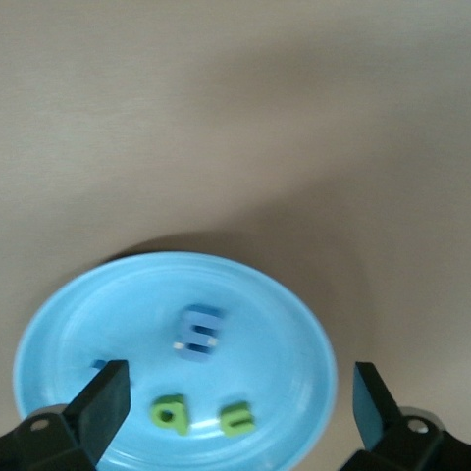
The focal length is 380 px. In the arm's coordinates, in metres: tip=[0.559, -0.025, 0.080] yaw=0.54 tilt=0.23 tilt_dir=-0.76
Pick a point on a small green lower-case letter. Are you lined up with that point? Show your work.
Small green lower-case letter: at (236, 419)
Going straight down, the gripper lands at: (240, 296)
Offset right in the picture ≈ -0.006 m
Offset up in the picture ≈ -0.096 m
Picture right, in the arm's axes = (cos(yaw), sin(yaw)) = (cos(0.54), sin(0.54)) = (0.858, 0.514)
Picture up, in the arm's axes = (-sin(yaw), cos(yaw)) = (-0.514, 0.858)
Move = offset right × picture right + offset up × picture up = -0.006 × (0.858, 0.514) + (-0.096) × (-0.514, 0.858) = (0.044, -0.085) m
Goal = tip + move = (0.559, -0.025) + (0.044, -0.085) = (0.603, -0.110) m
Length of the move = √(0.044² + (-0.085)²) = 0.096 m
Lined up (within 0.02 m)? 0.096 ≥ 0.02, so no
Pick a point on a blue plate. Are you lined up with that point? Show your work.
Blue plate: at (233, 367)
Going straight down, the gripper lands at: (240, 296)
Offset right in the picture ≈ -0.007 m
Offset up in the picture ≈ -0.055 m
Picture right, in the arm's axes = (cos(yaw), sin(yaw)) = (cos(0.54), sin(0.54)) = (0.858, 0.514)
Picture up, in the arm's axes = (-sin(yaw), cos(yaw)) = (-0.514, 0.858)
Move = offset right × picture right + offset up × picture up = -0.007 × (0.858, 0.514) + (-0.055) × (-0.514, 0.858) = (0.022, -0.051) m
Goal = tip + move = (0.559, -0.025) + (0.022, -0.051) = (0.581, -0.076) m
Length of the move = √(0.022² + (-0.051)²) = 0.056 m
Lined up (within 0.02 m)? 0.056 ≥ 0.02, so no
